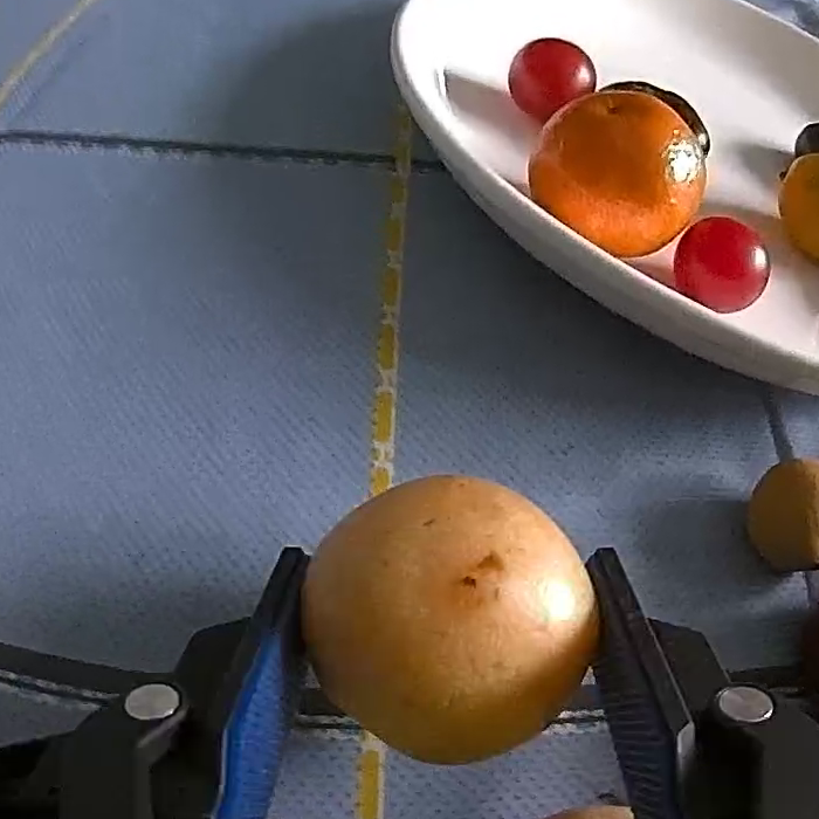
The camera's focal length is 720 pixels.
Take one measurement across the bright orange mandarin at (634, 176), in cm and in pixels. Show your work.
Real size ≈ 4.5 cm
Opposite edges: (552, 117), (692, 219)
Apparent size = √((692 − 552)² + (219 − 117)²) = 173 px
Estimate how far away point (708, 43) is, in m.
0.31
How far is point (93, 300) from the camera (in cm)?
17.0
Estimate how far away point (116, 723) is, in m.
0.07
